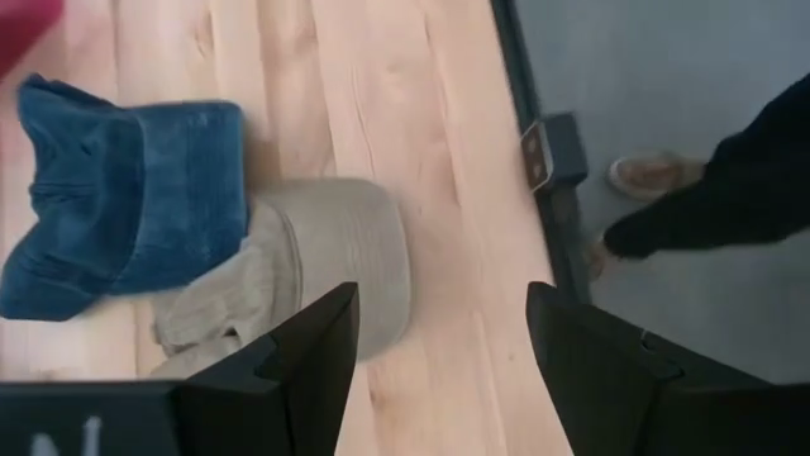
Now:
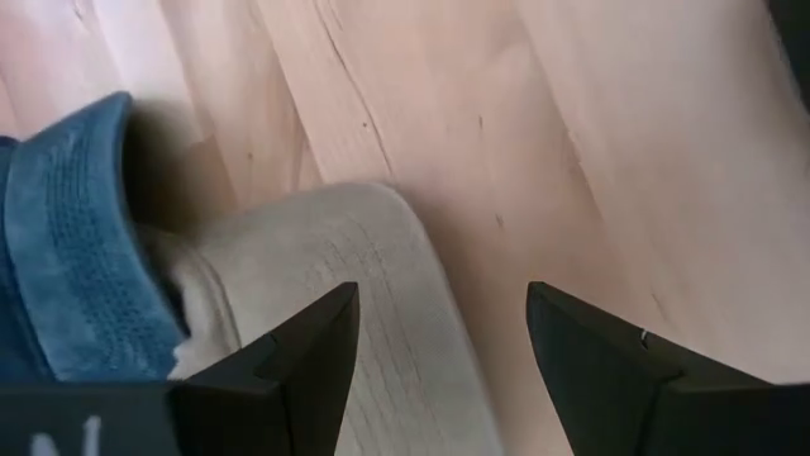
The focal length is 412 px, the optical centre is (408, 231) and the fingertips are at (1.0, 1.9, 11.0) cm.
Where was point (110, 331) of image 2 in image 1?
[200, 223]
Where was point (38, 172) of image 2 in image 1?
[177, 128]
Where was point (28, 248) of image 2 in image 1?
[161, 166]
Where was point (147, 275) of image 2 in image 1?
[243, 196]
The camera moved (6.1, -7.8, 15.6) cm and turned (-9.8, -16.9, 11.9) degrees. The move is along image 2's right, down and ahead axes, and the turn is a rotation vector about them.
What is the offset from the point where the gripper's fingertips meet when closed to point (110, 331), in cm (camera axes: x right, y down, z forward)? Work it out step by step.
Same point in image 1: (200, 223)
Lens distortion: small
Corrected for the turn = (200, 223) rotated by (9.8, 16.9, -11.9) degrees = (330, 184)
Shift in x = 330 − 110 = 220 px
Pixels from centre = 330 − 408 = -78 px
Depth = (focal length × move right − pixels from centre × move ahead) ÷ shift = (412 × 6.1 − (-78) × 15.6) ÷ 220 = (2513.2 − (-1216.8)) ÷ 220 = 3730 ÷ 220 = 17.0 cm
Right of the camera ≈ -12.5 cm
Down from the camera ≈ 4.2 cm
From the fingertips = (right, down, depth) − fingertips = (-12.5, 4.2, 17.0) − (1.0, 1.9, 11.0) = (-13.5, 2.3, 6.0) cm
Between the fingers? no
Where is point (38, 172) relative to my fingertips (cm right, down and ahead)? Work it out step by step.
Same point in image 1: (177, 128)
Lens distortion: small
Corrected for the turn = (177, 128) rotated by (9.8, 16.9, -11.9) degrees = (289, 102)
Shift in x = 289 − 38 = 251 px
Pixels from centre = 289 − 408 = -119 px
Depth = (focal length × move right − pixels from centre × move ahead) ÷ shift = (412 × 6.1 − (-119) × 15.6) ÷ 251 = (2513.2 − (-1856.4)) ÷ 251 = 4369.6 ÷ 251 = 17.4 cm
Right of the camera ≈ -15.9 cm
Down from the camera ≈ -2.5 cm
From the fingertips = (right, down, depth) − fingertips = (-15.9, -2.5, 17.4) − (1.0, 1.9, 11.0) = (-16.9, -4.4, 6.4) cm
Between the fingers? no
